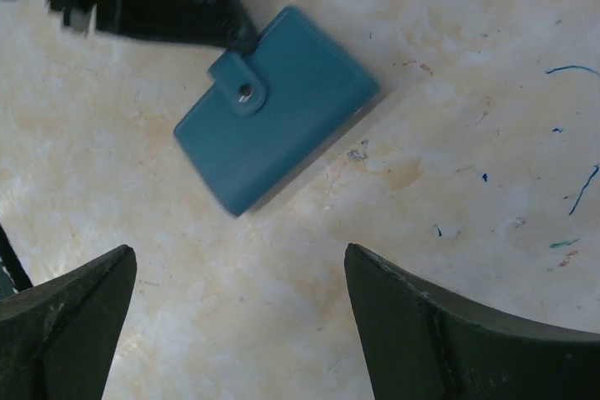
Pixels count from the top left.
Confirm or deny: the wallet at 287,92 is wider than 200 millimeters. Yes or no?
No.
